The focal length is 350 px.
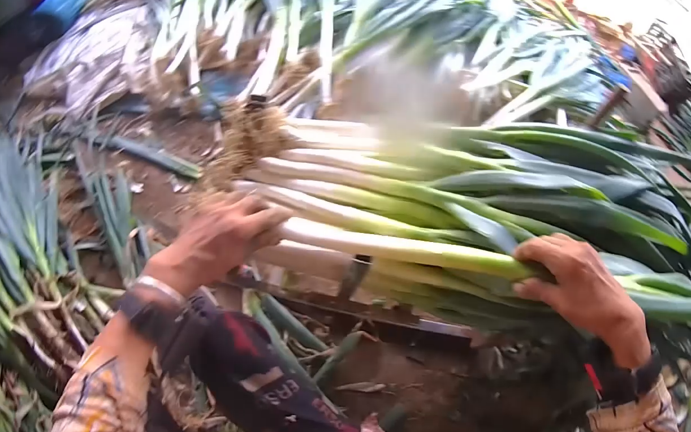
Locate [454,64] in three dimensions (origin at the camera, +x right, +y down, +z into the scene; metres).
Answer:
(0.366, -0.511, 1.056)

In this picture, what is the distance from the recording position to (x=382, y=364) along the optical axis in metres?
0.768

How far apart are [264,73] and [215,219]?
0.800 meters

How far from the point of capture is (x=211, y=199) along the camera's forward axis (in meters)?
0.365

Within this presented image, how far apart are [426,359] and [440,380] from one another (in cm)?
7.3

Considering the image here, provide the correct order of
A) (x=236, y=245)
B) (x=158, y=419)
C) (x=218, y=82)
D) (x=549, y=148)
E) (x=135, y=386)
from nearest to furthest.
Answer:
1. (x=135, y=386)
2. (x=236, y=245)
3. (x=158, y=419)
4. (x=549, y=148)
5. (x=218, y=82)

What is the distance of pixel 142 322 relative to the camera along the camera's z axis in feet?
0.868

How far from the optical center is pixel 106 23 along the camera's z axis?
3.715 ft

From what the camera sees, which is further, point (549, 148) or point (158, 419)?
point (549, 148)

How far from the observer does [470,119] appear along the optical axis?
100.5 centimetres

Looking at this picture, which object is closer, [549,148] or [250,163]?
[549,148]

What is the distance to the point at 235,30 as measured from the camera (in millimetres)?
1054

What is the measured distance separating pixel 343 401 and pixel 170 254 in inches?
22.99

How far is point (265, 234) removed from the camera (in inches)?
14.53

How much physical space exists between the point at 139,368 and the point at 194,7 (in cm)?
135.7

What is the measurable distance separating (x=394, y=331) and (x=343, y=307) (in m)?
0.222

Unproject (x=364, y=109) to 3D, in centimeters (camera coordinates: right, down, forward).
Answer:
(5.5, -31.3, 99.6)

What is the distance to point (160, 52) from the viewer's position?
1013 mm

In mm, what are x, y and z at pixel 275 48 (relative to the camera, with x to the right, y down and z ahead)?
(-232, -548, 1033)

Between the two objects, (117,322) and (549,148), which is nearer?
(117,322)

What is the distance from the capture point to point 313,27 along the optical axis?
1062 millimetres

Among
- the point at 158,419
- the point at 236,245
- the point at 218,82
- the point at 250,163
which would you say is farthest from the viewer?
the point at 218,82

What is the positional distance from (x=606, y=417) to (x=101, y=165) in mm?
1206
